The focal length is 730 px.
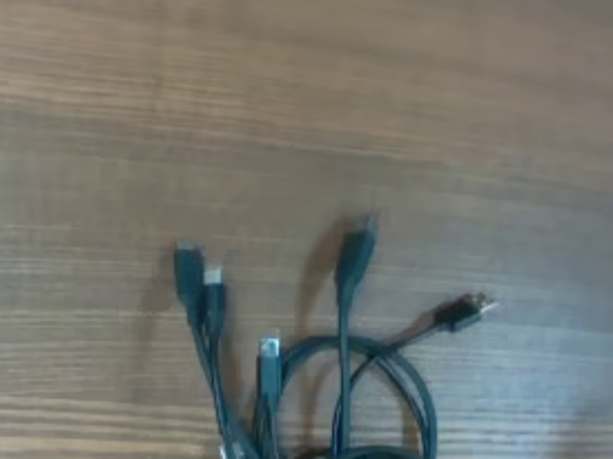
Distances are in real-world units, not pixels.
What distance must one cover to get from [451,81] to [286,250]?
0.443 ft

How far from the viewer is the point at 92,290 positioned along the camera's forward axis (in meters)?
0.288

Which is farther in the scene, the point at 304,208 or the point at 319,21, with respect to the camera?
the point at 319,21

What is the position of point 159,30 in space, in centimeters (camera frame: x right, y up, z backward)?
(-6.8, 9.1, -32.9)

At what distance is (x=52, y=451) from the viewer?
10.51 inches

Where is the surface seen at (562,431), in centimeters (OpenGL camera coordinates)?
(12.5, -10.0, -36.7)

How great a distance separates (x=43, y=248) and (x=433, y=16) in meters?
0.237

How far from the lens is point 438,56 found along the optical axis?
0.390m

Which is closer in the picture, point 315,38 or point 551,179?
point 315,38

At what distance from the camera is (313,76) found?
35.6 centimetres

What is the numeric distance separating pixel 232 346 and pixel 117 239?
0.067 m

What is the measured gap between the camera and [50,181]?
0.292 m

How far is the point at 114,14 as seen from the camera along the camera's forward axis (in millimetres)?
322

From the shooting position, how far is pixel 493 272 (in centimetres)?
37.2

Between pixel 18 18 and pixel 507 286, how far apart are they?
26.3cm

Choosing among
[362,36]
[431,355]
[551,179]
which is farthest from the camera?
[551,179]

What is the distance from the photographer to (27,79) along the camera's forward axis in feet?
0.978

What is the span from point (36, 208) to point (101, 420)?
90 mm

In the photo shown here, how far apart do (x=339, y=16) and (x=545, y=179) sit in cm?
13.8

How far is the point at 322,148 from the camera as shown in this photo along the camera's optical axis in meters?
0.348

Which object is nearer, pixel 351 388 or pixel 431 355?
pixel 351 388

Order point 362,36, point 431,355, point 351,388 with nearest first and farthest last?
point 351,388, point 431,355, point 362,36

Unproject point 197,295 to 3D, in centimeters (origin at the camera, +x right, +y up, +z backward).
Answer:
(-4.7, -2.8, -30.5)
